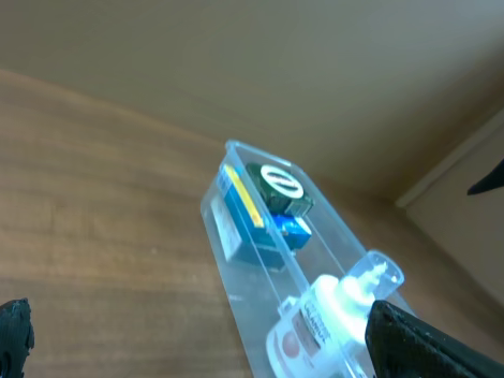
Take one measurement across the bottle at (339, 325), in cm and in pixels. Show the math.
True size ≈ 5.7 cm
Edge pixels: (309, 289), (361, 350)
Apparent size = √((361 − 309)² + (350 − 289)²) = 80 px
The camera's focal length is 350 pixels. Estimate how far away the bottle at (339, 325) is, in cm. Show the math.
Depth = focal length × true size / apparent size = 350 × 5.7 / 80 = 24.9 cm
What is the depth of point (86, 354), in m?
0.244
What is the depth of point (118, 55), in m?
0.541
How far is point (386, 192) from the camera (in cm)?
98.6
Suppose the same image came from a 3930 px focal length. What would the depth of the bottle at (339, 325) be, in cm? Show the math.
Depth = focal length × true size / apparent size = 3930 × 5.7 / 80 = 280.0 cm
